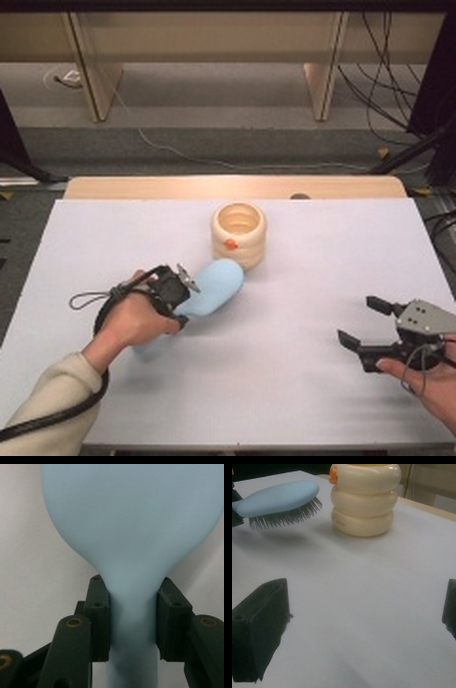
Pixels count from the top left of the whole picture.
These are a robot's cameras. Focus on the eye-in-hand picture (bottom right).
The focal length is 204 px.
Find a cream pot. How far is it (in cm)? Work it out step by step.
Position in the image: (363, 502)
Edges: (332, 500), (396, 500)
Size in pixels = 396 − 332 = 64 px
Physical size ≈ 9.6 cm
Distance from the camera = focal length × physical size ÷ size in pixels = 204 × 9.6 ÷ 64 = 30.6 cm
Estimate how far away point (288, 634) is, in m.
0.183
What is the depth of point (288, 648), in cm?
17.3
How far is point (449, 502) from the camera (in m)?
1.743
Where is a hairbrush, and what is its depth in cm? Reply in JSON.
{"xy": [276, 499], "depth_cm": 25.3}
